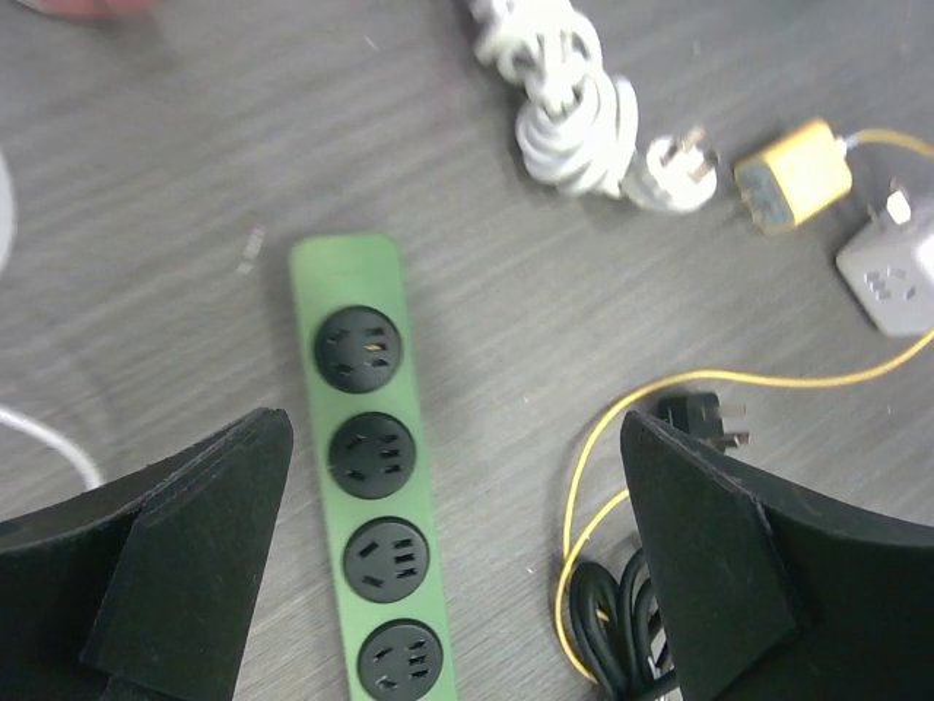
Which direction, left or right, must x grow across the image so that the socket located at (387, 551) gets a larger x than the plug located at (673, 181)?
left
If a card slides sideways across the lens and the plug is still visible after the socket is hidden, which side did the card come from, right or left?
left
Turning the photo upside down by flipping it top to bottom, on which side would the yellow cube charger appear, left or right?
right
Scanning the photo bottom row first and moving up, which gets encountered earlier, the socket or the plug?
the socket
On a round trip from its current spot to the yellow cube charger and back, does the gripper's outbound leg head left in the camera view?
no
